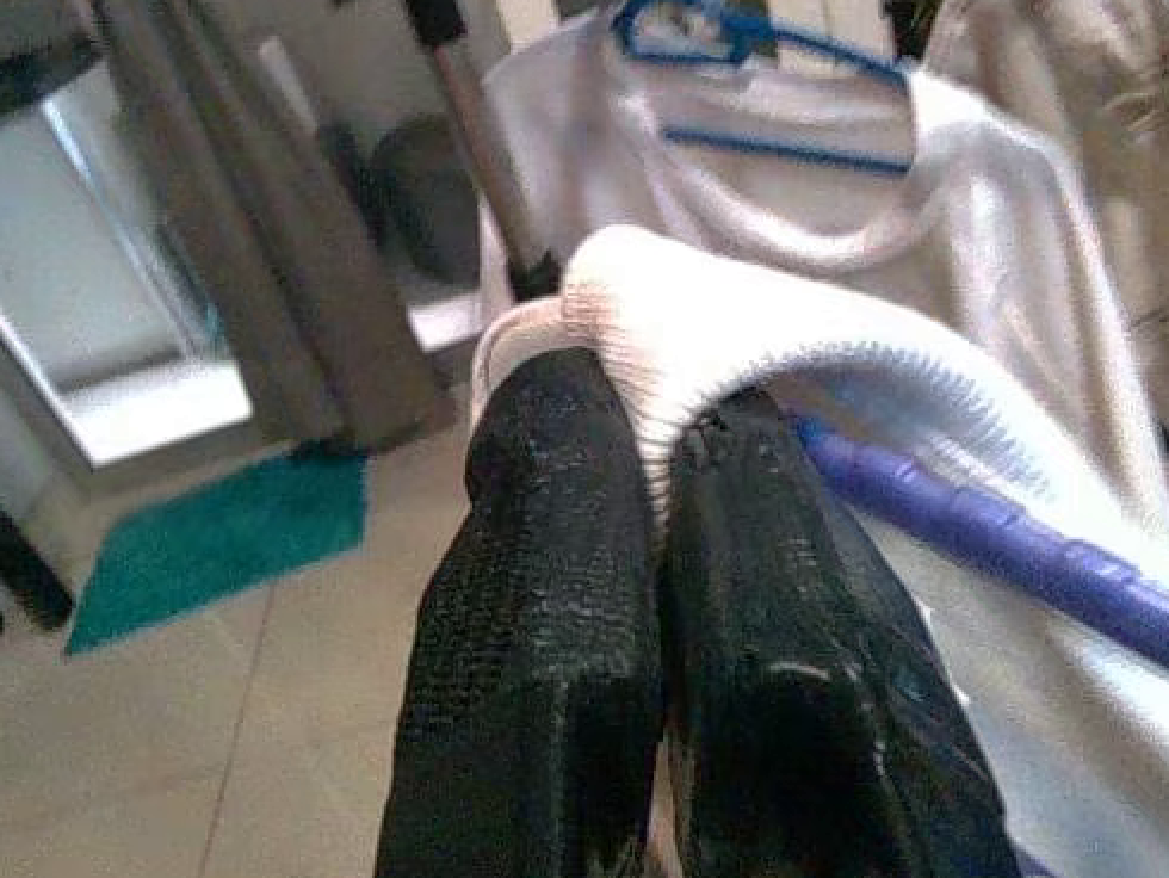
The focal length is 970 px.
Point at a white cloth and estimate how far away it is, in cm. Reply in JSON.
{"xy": [981, 239], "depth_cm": 42.2}
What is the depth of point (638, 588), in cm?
6.5
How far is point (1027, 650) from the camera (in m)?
0.10
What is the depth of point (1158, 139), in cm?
54.8
